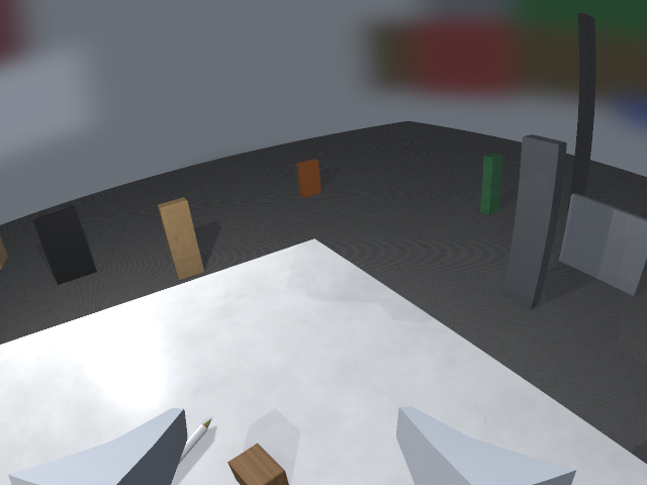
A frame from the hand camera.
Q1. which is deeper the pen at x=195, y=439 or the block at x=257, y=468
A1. pen

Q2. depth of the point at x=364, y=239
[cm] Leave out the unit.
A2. 224.7

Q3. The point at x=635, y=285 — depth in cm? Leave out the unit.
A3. 143.4

